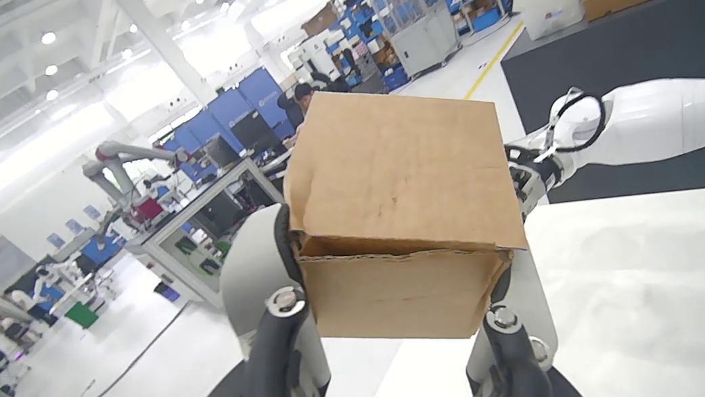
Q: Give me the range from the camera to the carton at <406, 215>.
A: about 10.4 centimeters
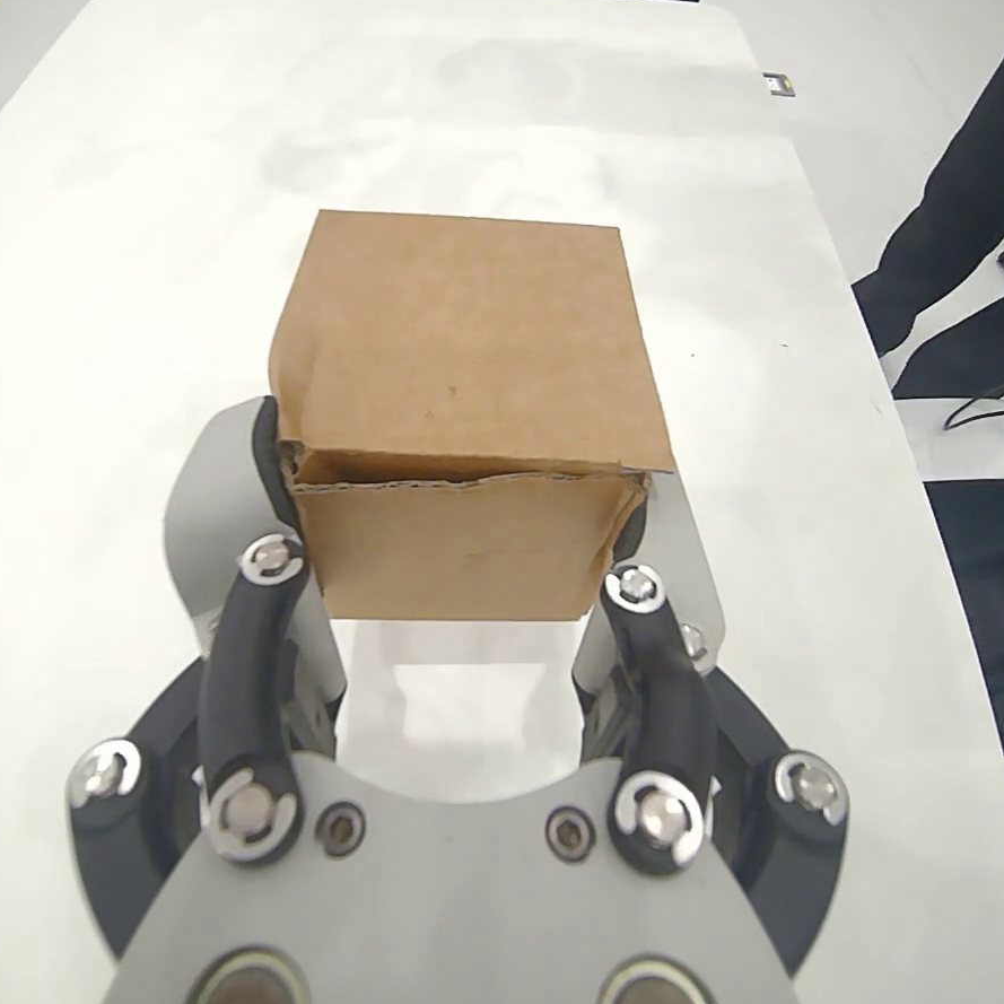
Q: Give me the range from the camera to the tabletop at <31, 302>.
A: about 30.5 centimeters
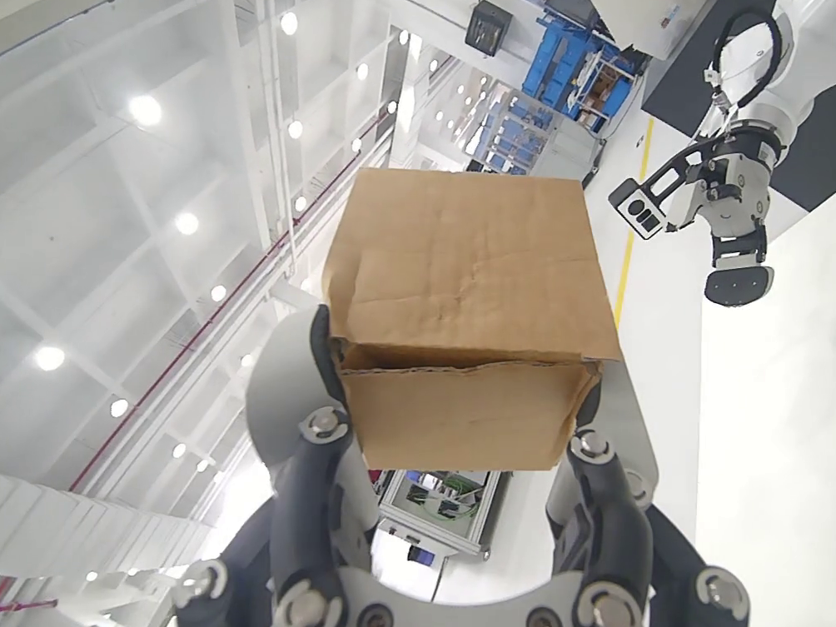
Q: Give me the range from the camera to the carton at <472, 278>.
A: about 10.8 centimeters
